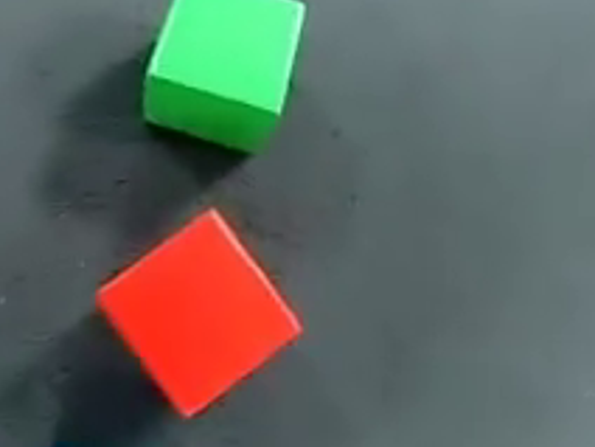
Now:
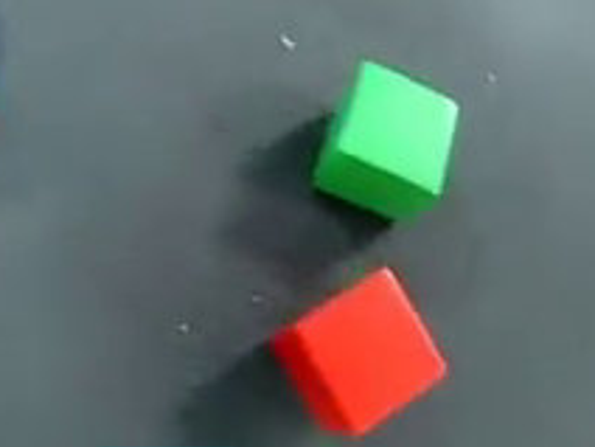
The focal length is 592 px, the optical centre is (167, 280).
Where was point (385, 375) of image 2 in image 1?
[219, 335]
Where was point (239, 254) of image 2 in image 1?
[61, 209]
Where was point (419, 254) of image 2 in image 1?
[279, 187]
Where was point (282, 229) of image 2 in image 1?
[108, 175]
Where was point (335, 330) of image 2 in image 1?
[147, 287]
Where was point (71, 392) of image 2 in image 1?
out of view
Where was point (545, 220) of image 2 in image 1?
[441, 136]
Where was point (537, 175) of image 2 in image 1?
[428, 85]
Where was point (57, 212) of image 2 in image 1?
out of view
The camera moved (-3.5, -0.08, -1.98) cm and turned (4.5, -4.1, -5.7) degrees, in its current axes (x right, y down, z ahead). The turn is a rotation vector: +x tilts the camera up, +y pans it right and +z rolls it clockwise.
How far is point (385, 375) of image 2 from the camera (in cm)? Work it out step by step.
Match in image 1: (219, 335)
Lens distortion: too large to triangulate
Depth ≈ 13.2 cm
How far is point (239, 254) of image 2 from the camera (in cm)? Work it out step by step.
Match in image 1: (61, 209)
Lens distortion: small
With the camera's turn undone = (61, 209) rotated by (-4.5, 4.1, 5.7) degrees = (110, 248)
Disparity in x = 110 − 239 = -129 px
Pixels from centre = 110 − 167 = -57 px
Depth = (focal length × move right − pixels from centre × move ahead) ÷ disparity = (592 × (-3.5) − (-57) × (-1.98)) ÷ (-129) = (-2072 − 112.86) ÷ (-129) = -2184.86 ÷ (-129) = 16.9 cm
